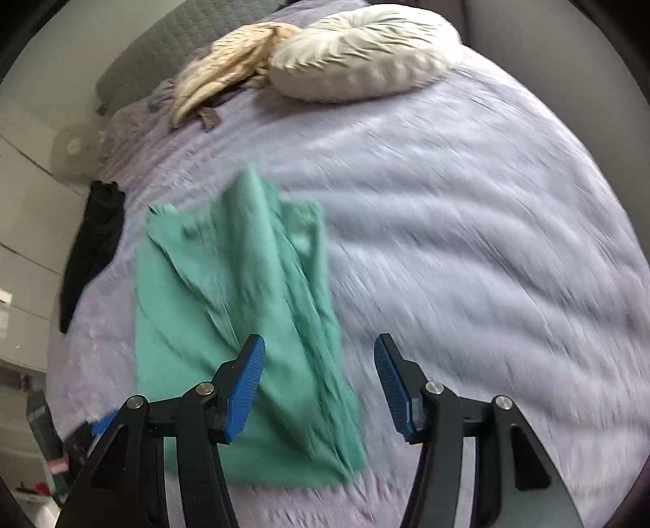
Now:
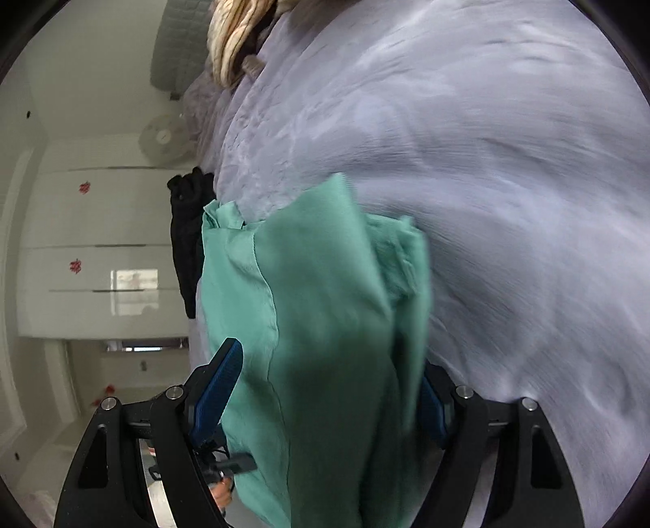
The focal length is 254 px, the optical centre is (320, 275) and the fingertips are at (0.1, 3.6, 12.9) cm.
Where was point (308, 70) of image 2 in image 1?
[267, 139]
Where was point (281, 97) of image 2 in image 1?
[238, 148]
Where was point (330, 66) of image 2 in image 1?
[284, 141]
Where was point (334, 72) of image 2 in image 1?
[287, 146]
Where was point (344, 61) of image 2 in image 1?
[295, 142]
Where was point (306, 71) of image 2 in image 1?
[266, 139]
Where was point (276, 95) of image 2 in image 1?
[231, 146]
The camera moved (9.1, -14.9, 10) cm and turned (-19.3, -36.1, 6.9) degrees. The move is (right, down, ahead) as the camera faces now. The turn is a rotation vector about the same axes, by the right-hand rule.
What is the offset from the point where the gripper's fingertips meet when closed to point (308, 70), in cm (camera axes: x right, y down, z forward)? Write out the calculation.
Same point in image 1: (267, 139)
Lens distortion: too large to triangulate
Depth by eye ≈ 16.4 cm
Right of the camera ≈ -1.0 cm
Down from the camera ≈ -17.5 cm
From the fingertips = (right, down, depth) - fingertips = (-1.0, -17.5, 16.4) - (0.1, 3.6, 12.9) = (-1.1, -21.1, 3.5) cm
Would the fingertips close on that exact spot? no
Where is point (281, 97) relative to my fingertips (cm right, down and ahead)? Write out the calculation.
Same point in image 1: (238, 148)
Lens distortion: too large to triangulate
Depth by eye ≈ 20.9 cm
Right of the camera ≈ -4.0 cm
Down from the camera ≈ -18.1 cm
From the fingertips = (right, down, depth) - fingertips = (-4.0, -18.1, 20.9) - (0.1, 3.6, 12.9) = (-4.1, -21.7, 8.0) cm
Would the fingertips close on that exact spot? no
